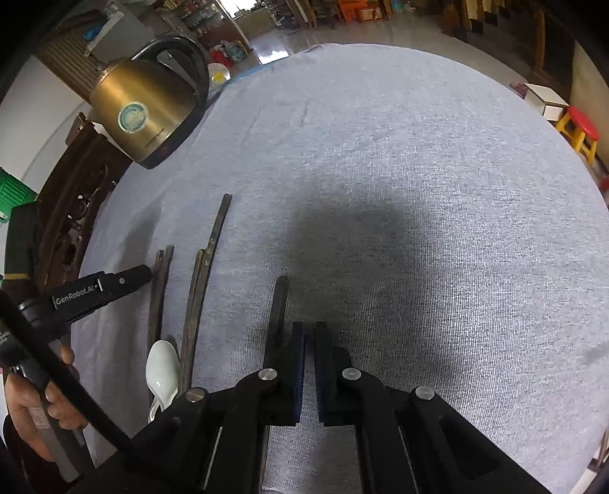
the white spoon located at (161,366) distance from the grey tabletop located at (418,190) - 236 millimetres
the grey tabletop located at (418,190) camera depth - 130 millimetres
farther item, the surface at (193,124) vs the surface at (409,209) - the surface at (193,124)
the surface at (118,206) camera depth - 327 millimetres
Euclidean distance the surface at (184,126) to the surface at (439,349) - 422 millimetres
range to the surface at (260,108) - 235 millimetres
